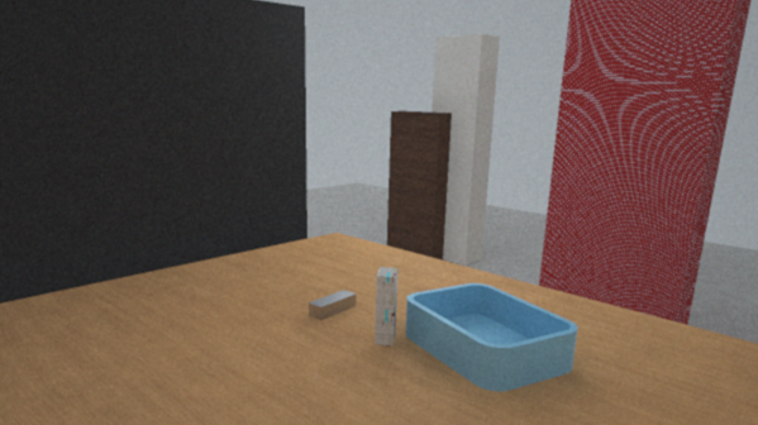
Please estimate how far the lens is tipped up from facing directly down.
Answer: Approximately 78°
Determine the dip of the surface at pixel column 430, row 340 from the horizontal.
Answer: Approximately 90°
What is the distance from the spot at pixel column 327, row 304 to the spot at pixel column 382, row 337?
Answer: Approximately 5.0 inches
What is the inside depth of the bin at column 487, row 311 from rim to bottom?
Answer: Approximately 1.8 inches
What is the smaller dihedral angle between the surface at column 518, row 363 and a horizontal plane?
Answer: Approximately 90°
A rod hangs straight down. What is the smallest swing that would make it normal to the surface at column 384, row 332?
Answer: Approximately 90°
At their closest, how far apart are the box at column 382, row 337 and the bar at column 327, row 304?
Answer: Approximately 3.7 inches
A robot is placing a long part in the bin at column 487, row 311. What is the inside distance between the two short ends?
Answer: Approximately 7.3 inches
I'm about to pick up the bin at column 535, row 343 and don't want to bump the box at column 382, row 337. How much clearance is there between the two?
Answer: Approximately 0.6 inches
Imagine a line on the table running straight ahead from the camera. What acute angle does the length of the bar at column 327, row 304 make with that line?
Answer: Approximately 38°
